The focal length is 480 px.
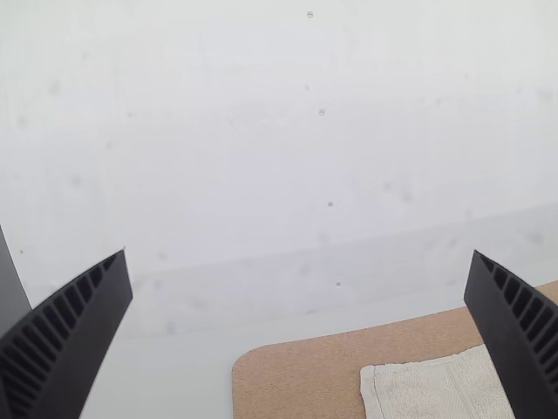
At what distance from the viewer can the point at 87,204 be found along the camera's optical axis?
27.49 inches

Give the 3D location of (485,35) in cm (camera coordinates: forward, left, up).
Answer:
(65.1, -28.9, 28.6)

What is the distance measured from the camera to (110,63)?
2.014 feet

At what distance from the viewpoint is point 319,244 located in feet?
2.529

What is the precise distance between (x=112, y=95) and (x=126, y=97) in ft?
0.074

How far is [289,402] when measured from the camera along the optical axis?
0.389 metres

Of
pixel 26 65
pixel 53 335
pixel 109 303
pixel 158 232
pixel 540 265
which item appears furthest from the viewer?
pixel 158 232

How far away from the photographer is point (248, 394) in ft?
1.324

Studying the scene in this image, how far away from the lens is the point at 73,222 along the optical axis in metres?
0.707

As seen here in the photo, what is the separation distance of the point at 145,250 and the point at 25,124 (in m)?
0.295

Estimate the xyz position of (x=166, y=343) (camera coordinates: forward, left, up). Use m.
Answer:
(0.485, 0.144, -0.135)

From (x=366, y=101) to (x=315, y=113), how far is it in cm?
7.8

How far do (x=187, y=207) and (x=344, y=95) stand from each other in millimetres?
289

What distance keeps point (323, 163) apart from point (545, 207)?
0.435 metres

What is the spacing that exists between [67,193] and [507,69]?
0.735m

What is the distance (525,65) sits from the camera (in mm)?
676

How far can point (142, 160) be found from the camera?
2.232 ft

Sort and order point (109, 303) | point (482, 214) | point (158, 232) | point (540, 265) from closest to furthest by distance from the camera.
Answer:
point (109, 303) < point (540, 265) < point (158, 232) < point (482, 214)

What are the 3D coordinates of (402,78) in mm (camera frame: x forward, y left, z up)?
(672, -150, 206)

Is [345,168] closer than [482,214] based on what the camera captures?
Yes

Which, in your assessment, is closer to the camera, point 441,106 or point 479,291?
point 479,291

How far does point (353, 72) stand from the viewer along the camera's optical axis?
66.2cm

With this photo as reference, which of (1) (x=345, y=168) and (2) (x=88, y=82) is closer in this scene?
(2) (x=88, y=82)
